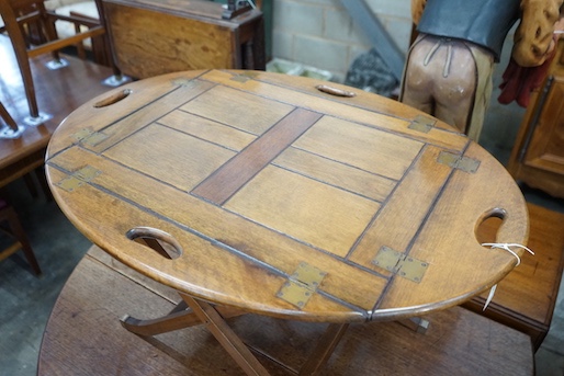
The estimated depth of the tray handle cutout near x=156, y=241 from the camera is one hundred thirty-six centimetres.
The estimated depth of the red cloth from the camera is one hundred eighty-four centimetres.
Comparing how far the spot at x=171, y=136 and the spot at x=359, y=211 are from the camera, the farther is the spot at x=171, y=136.
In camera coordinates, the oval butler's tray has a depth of one hundred thirty-five centimetres.
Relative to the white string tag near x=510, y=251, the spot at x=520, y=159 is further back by one hundred six centimetres.
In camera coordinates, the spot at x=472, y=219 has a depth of one hundred twenty-nine centimetres.
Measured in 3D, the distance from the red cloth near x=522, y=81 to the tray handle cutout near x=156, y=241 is one hundred six centimetres.
